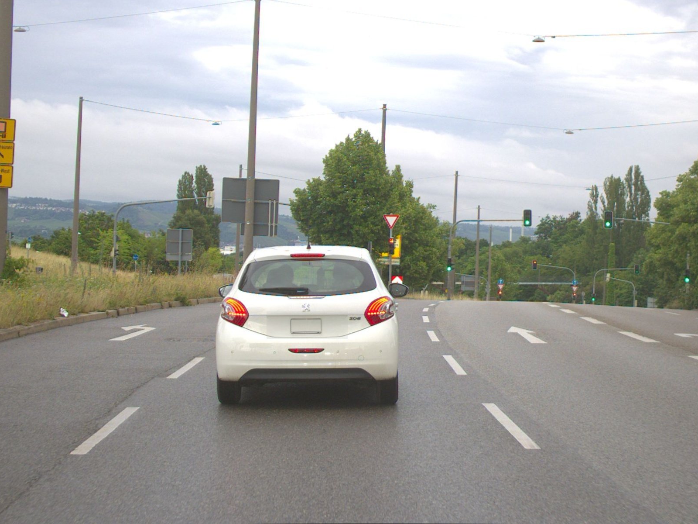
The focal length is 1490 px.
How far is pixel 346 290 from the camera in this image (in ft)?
42.1

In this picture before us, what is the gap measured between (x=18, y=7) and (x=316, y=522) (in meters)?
23.2

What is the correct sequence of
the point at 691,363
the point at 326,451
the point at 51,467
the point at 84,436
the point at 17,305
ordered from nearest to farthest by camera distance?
1. the point at 51,467
2. the point at 326,451
3. the point at 84,436
4. the point at 691,363
5. the point at 17,305

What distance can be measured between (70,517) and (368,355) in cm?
471

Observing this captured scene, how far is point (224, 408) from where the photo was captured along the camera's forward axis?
12.9 meters

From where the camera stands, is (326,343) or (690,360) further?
(690,360)

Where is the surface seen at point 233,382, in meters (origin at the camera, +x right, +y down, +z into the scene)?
(-0.98, 1.02, 12.72)

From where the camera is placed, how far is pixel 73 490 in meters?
9.18

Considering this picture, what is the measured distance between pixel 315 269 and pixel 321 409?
62.6 inches

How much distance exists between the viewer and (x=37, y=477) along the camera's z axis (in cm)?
970

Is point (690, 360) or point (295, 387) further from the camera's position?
point (690, 360)

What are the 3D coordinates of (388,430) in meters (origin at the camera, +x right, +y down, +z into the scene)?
(0.33, 1.40, 12.48)

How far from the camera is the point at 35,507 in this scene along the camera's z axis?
8552 millimetres

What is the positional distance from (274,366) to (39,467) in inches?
121

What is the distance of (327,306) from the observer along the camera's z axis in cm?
1277

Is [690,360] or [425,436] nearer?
[425,436]

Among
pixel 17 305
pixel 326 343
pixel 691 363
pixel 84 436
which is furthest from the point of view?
pixel 17 305

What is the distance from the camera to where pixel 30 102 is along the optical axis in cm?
2951

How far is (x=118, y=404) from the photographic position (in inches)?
548

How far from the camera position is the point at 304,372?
12.6m

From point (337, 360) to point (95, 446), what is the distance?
2373 millimetres

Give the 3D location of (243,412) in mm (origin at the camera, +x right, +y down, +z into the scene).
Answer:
(-925, 1313, 13131)

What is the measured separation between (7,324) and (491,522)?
16.4 metres
